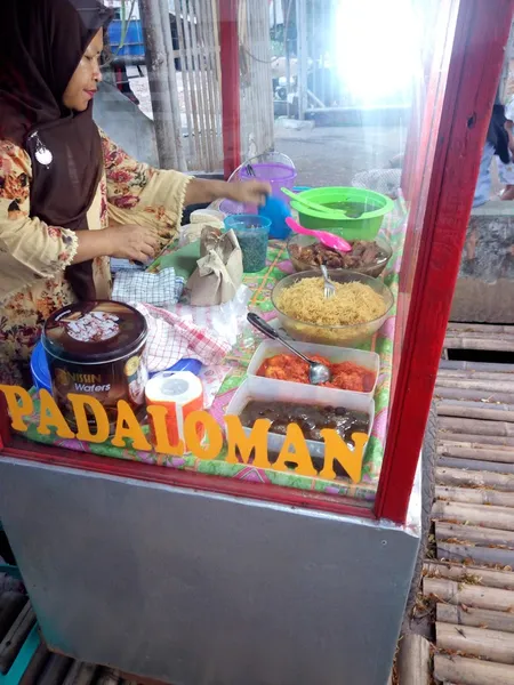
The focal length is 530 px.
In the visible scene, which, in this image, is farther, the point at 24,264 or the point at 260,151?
the point at 260,151

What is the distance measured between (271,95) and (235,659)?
7.56 ft

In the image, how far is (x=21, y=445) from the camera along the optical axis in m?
1.28

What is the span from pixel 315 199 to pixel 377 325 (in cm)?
77

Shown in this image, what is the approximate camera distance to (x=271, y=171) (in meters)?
2.25

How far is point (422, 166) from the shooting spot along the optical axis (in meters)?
1.44

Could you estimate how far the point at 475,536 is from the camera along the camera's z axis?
210 centimetres

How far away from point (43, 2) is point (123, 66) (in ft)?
3.93

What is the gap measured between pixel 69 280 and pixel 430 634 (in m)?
1.70

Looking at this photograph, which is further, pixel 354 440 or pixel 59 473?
pixel 59 473

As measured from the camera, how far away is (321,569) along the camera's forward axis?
1.23 meters

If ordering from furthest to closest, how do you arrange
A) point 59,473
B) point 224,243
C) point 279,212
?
1. point 279,212
2. point 224,243
3. point 59,473

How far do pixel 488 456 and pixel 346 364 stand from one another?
1.47m

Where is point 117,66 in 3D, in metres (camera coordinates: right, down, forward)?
(-0.60, -1.18, 2.25)

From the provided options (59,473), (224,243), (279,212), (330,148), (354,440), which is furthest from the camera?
(330,148)

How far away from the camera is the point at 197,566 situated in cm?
134

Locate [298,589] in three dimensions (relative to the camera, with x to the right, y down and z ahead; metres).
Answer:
(0.10, 0.60, 1.28)

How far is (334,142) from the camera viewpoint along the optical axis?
8.98ft

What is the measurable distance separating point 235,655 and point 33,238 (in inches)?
49.5

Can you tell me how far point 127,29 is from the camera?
2.10m

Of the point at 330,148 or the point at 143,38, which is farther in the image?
the point at 330,148

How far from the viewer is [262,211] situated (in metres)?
2.09

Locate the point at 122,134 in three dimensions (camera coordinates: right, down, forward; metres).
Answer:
(-0.67, -1.04, 2.63)
